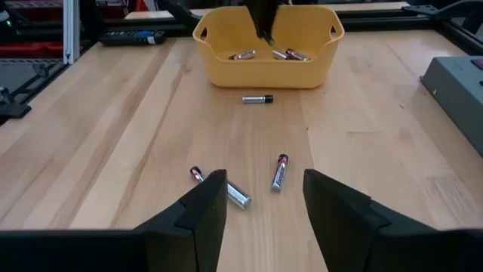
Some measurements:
In the picture, does the path from the silver battery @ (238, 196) to the yellow tray @ (225, 37) go down or up? Answer: up
Gripper needs to line up with the silver battery. Right or left? Answer: left
On which side of the gripper's jaws does the yellow tray @ (225, 37) appear in the photo, left or right? Answer: left
Would getting the silver battery to the yellow tray @ (225, 37) involve moving it closer to the camera or farther from the camera? Answer: farther
